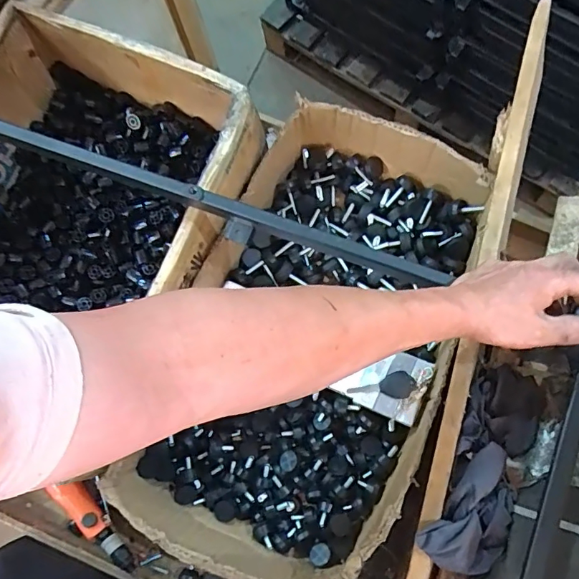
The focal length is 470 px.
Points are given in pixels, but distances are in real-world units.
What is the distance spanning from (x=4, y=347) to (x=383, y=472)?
1.564 ft

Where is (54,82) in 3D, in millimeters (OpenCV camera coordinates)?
(-347, -304, 785)

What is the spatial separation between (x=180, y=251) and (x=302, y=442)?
0.300 metres

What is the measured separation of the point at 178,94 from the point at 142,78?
5.0cm

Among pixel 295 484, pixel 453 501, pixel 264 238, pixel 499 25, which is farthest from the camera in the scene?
pixel 499 25

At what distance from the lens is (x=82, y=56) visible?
0.724 meters

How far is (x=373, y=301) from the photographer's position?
38.6cm

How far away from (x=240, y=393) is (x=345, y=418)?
12.81 inches

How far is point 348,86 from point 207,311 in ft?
4.408

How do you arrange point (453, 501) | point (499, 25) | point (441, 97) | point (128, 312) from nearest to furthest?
1. point (128, 312)
2. point (453, 501)
3. point (499, 25)
4. point (441, 97)

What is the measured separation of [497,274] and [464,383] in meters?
0.132

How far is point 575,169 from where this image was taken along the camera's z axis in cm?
118.6

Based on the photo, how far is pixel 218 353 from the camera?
12.57 inches

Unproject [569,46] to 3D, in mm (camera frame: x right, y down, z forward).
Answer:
(586, -498, 968)

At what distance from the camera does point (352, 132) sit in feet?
2.218

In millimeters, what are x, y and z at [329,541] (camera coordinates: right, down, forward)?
(55, 330, 581)

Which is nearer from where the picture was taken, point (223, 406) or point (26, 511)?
point (223, 406)

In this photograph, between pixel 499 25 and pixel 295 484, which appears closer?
pixel 295 484

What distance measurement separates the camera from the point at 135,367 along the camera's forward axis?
0.288 m

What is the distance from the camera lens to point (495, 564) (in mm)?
448

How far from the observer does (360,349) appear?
378 mm

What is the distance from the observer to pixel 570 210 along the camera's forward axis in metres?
0.590

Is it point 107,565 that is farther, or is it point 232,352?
point 107,565
